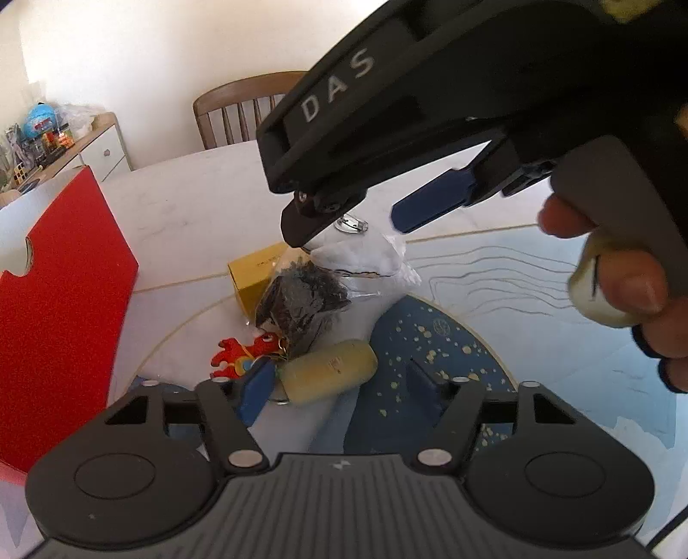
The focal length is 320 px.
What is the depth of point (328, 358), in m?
0.165
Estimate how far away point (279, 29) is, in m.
0.800
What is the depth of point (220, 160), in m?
0.410
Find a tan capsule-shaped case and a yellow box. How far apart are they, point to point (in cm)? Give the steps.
Tan capsule-shaped case: pixel (331, 370), depth ~ 16.1 cm
Yellow box: pixel (254, 280), depth ~ 18.9 cm
Gap across the image ~ 6.7 cm
Depth gap = 18.9 - 16.1 = 2.8 cm
Total distance = sqrt(gap across the image**2 + depth gap**2) = sqrt(6.7**2 + 2.8**2) = 7.3 cm
